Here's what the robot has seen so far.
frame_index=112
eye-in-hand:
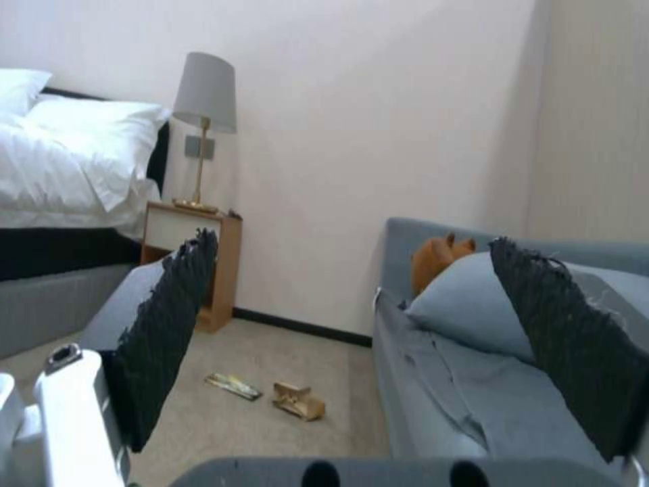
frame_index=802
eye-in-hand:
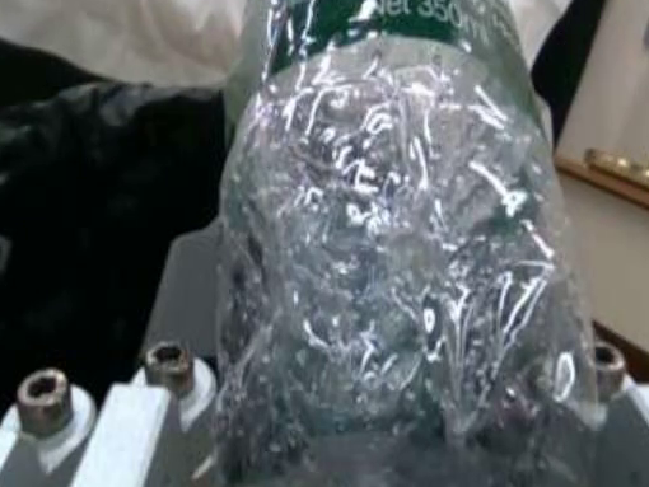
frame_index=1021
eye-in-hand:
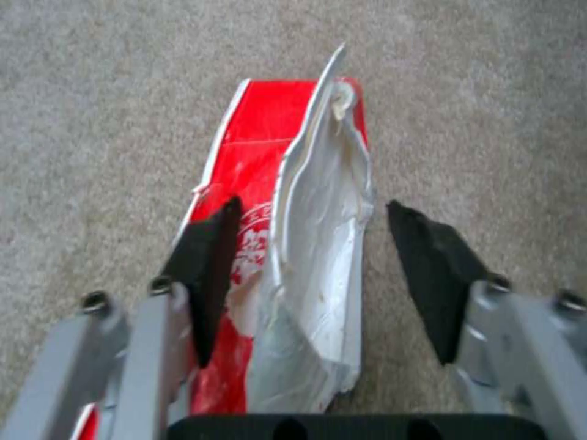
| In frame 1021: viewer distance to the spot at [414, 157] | 0.181 m |
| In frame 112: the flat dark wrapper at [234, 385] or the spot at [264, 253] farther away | the spot at [264, 253] |
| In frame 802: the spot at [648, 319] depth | 0.932 m |
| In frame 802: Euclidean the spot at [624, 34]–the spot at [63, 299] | 1.376 m |
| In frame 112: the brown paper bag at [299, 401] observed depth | 1.095 m |
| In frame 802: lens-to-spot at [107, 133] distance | 0.256 m |
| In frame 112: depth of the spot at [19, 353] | 1.092 m |
